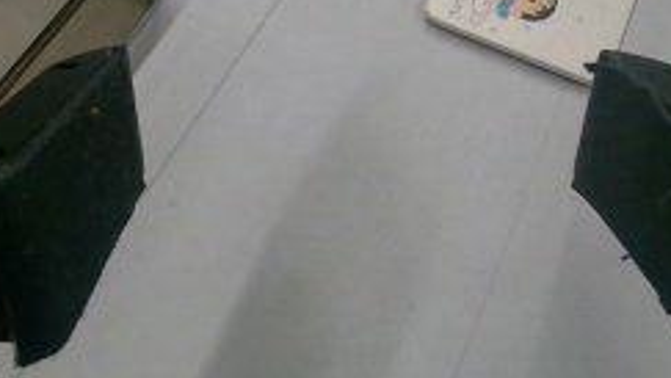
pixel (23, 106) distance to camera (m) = 0.074
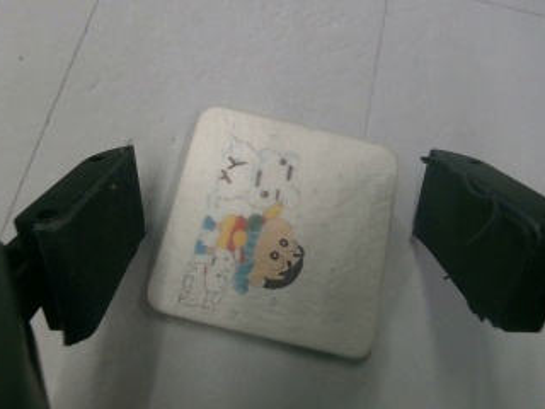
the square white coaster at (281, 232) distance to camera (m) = 0.095
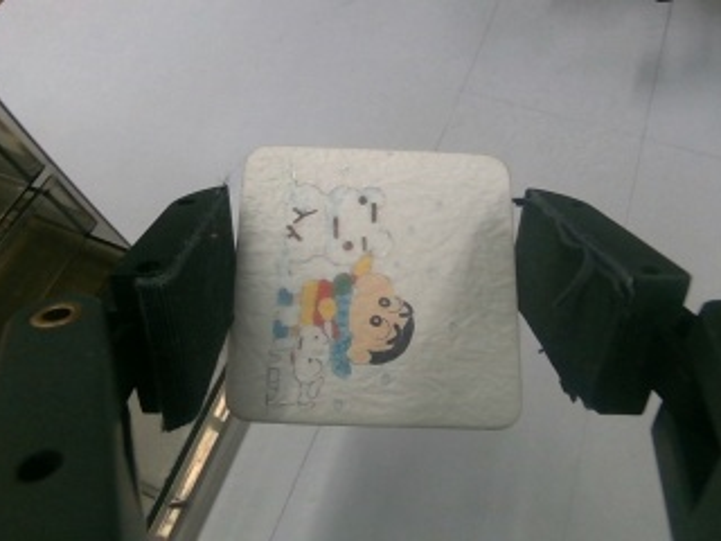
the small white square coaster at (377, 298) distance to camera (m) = 0.093
